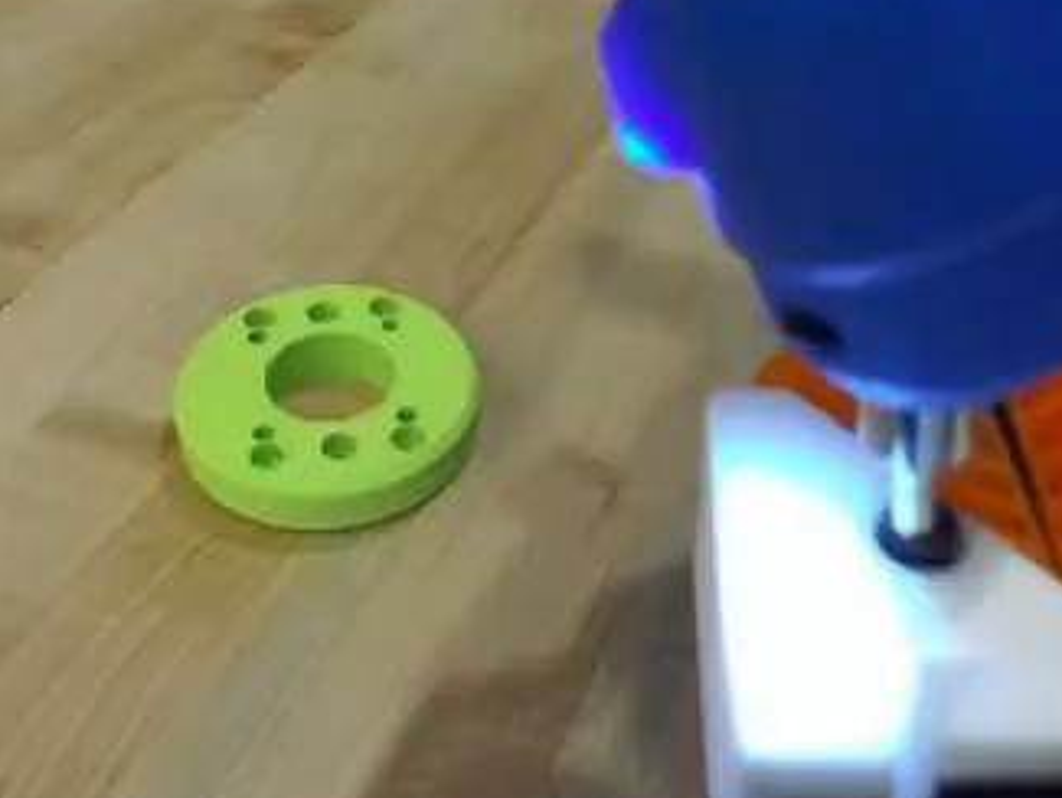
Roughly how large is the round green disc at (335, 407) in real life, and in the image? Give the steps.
Actual span ≈ 8.5 cm
Opposite edges: (174, 407), (475, 407)
Span in the image = 475 - 174 = 301 px
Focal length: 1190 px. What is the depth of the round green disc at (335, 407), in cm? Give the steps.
Distance from the camera = focal length × actual span / span in the image = 1190 × 8.5 / 301 = 33.6 cm
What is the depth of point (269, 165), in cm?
46.6
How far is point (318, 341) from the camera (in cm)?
37.0
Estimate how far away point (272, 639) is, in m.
0.308
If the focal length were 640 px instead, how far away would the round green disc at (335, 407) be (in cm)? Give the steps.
Distance from the camera = focal length × actual span / span in the image = 640 × 8.5 / 301 = 18.1 cm
